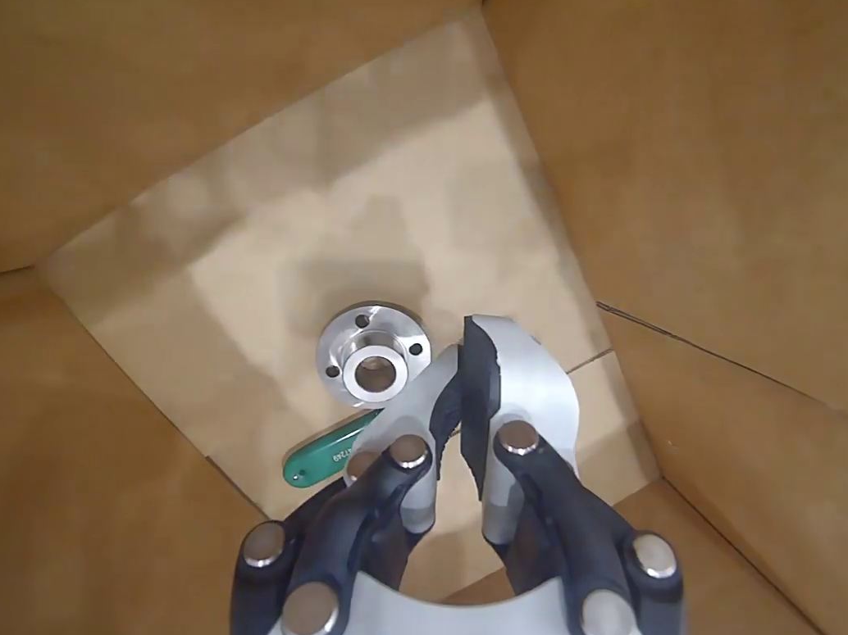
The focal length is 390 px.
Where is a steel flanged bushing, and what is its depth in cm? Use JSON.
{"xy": [374, 348], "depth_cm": 18.1}
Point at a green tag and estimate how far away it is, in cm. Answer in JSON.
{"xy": [327, 453], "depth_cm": 20.7}
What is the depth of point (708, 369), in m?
0.15
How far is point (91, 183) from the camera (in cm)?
12.3
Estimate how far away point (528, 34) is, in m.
0.14
